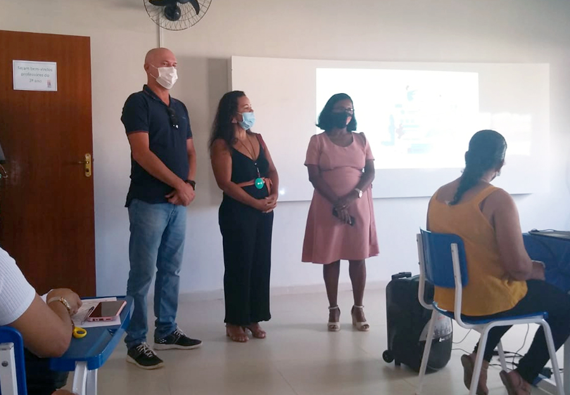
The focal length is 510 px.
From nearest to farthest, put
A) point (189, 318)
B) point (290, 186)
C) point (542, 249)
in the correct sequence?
1. point (542, 249)
2. point (189, 318)
3. point (290, 186)

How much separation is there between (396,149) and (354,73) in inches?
29.0

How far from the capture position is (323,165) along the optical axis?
3.22 m

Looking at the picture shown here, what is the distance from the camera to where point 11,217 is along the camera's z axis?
11.3ft

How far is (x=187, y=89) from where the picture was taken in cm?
393

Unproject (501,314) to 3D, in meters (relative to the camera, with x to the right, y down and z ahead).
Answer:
(0.82, 0.44, 1.94)

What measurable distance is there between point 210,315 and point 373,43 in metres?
2.57

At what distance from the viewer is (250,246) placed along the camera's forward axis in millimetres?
2951

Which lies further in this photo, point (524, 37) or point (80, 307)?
point (524, 37)

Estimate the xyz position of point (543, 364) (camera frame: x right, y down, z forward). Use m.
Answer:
(1.02, 0.66, 2.03)

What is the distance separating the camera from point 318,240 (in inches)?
126

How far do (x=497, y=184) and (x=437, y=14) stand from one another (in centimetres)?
160

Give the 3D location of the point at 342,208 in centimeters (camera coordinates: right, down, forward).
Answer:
(35, 7, 312)

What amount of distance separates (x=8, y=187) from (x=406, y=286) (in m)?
2.66

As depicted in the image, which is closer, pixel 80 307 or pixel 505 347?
pixel 80 307

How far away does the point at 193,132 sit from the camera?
3.95 meters

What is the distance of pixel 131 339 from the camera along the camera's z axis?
2688 millimetres

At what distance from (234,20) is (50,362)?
333cm

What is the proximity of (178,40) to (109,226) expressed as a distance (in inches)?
58.7

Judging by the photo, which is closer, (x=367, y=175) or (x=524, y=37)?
(x=367, y=175)

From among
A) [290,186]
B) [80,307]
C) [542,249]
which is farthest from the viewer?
[290,186]

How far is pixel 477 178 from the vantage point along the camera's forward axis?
200 centimetres

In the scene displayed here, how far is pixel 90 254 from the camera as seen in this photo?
11.8 feet
